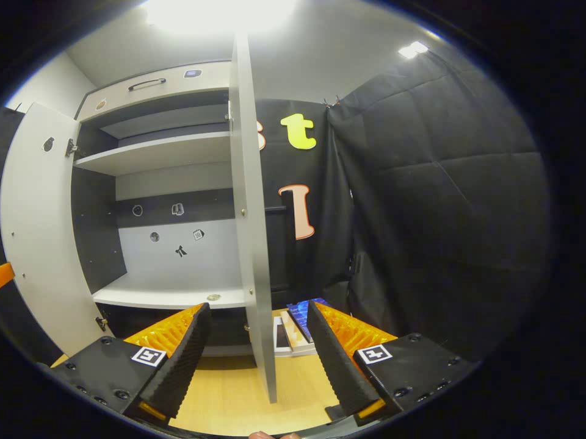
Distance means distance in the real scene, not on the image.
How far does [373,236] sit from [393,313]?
0.44 meters

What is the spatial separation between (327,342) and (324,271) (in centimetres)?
96.3

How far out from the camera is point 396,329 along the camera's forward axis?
70.1cm

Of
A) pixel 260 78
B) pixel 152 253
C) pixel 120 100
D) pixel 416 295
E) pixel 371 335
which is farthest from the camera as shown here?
pixel 260 78

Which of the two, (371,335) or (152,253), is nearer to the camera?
(371,335)

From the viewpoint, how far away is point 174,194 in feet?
1.68

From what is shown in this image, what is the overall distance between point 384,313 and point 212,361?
2.623 ft

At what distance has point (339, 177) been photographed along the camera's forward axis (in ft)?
3.42

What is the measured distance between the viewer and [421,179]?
0.60 meters

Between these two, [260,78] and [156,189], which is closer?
[156,189]

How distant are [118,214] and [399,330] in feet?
4.14

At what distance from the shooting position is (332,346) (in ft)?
0.27

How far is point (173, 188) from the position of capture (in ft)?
1.68

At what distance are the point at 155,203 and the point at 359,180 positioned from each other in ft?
2.94

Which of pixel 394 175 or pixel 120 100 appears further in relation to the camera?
pixel 394 175

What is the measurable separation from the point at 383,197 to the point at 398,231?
6.95 inches

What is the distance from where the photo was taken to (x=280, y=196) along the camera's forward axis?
3.080ft

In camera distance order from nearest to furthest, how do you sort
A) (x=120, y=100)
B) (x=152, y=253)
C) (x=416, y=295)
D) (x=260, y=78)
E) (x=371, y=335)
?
(x=371, y=335), (x=120, y=100), (x=152, y=253), (x=416, y=295), (x=260, y=78)

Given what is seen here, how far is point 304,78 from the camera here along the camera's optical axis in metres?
1.10

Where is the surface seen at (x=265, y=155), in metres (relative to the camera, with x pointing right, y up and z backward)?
(-0.130, 0.364, -0.928)

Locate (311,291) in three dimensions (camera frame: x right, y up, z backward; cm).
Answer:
(11.1, -44.4, -101.2)

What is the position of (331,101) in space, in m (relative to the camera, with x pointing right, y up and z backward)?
(0.313, 0.926, -1.122)

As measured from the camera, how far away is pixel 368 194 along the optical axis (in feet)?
2.93
